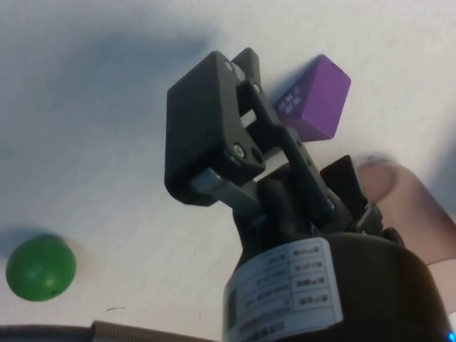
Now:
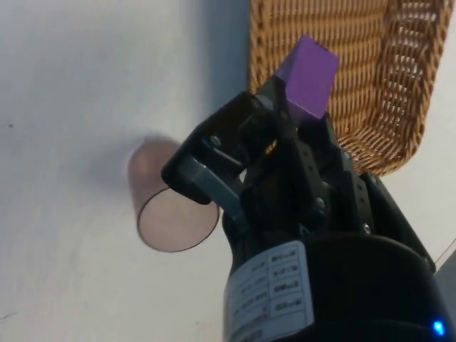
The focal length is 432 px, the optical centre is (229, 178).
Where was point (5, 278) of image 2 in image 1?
[130, 272]
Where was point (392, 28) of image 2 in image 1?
out of view
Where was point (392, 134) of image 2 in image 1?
out of view
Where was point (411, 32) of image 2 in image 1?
out of view
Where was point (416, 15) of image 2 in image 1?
out of view
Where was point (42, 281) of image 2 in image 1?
[167, 283]
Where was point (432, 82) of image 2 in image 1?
out of view
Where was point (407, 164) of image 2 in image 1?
out of view
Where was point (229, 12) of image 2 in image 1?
out of view
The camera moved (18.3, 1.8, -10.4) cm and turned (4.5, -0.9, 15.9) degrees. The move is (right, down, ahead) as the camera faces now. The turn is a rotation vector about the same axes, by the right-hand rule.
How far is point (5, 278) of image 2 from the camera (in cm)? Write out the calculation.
Match in image 1: (130, 272)
Lens distortion: small
Corrected for the turn = (130, 272) rotated by (-4.5, 0.9, -15.9) degrees = (170, 331)
Parallax in x = 170 - 5 = 165 px
Pixels from centre = 170 - 229 = -59 px
Depth = (focal length * move right - pixels from centre * move ahead) / parallax = (432 * 18.3 - (-59) * (-10.4)) / 165 = (7905.6 - 613.6) / 165 = 7292 / 165 = 44.2 cm
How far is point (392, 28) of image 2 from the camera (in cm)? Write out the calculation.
Match in image 1: out of view, so can't triangulate
Depth ~ 41.8 cm
